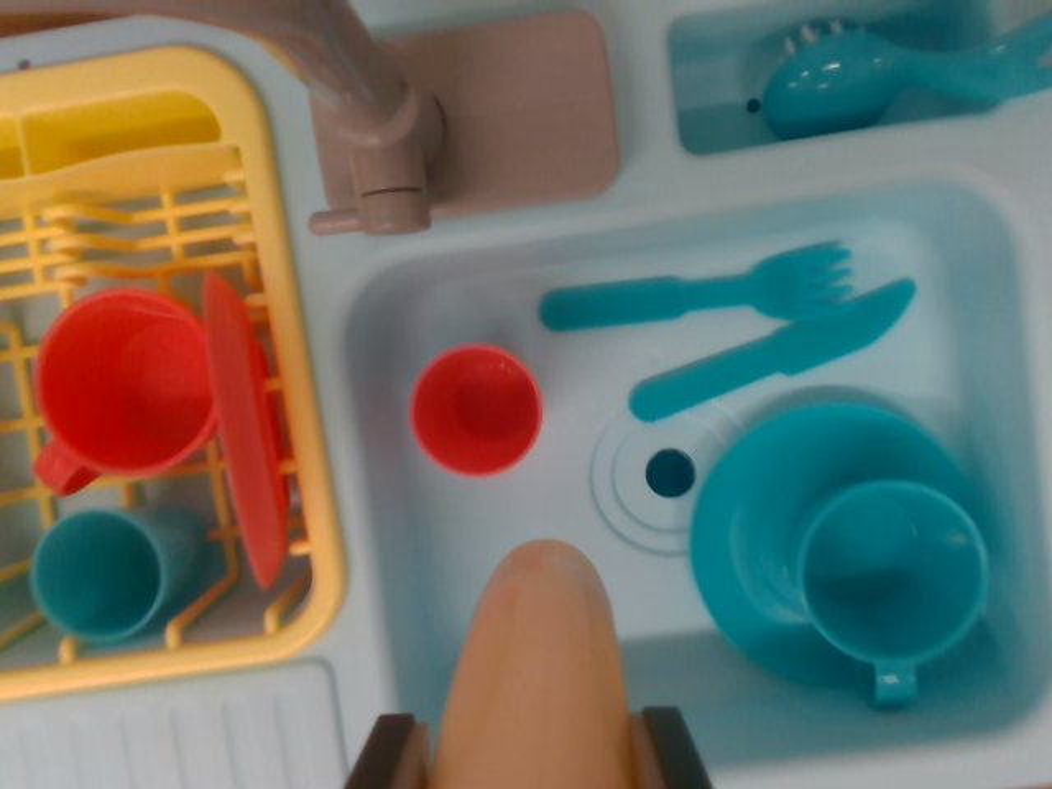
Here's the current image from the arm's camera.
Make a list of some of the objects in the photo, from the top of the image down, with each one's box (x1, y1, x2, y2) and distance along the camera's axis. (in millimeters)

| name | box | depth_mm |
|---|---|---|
| brown faucet | [0, 0, 620, 235] | 276 |
| teal spoon | [763, 15, 1052, 140] | 301 |
| yellow dish rack | [0, 48, 347, 700] | 305 |
| teal fork | [539, 243, 851, 332] | 350 |
| red plate | [204, 273, 289, 588] | 276 |
| teal knife | [630, 279, 916, 422] | 352 |
| red cup | [35, 288, 217, 495] | 352 |
| red cup | [411, 345, 542, 477] | 360 |
| teal bowl | [690, 403, 975, 687] | 350 |
| teal cup | [791, 482, 988, 708] | 351 |
| teal cup | [30, 510, 205, 644] | 334 |

